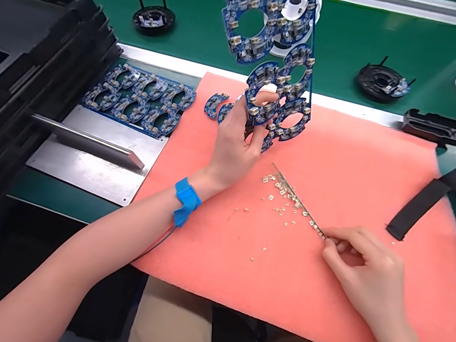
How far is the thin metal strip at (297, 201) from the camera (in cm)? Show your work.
Opposite edges: (271, 163), (324, 239)
Physical size: about 15.0 cm
Size in pixels = sqrt((324 - 271)^2 + (239 - 163)^2) = 93 px
Focal length: about 190 px
Depth = focal length * physical size / size in pixels = 190 * 15.0 / 93 = 30.6 cm
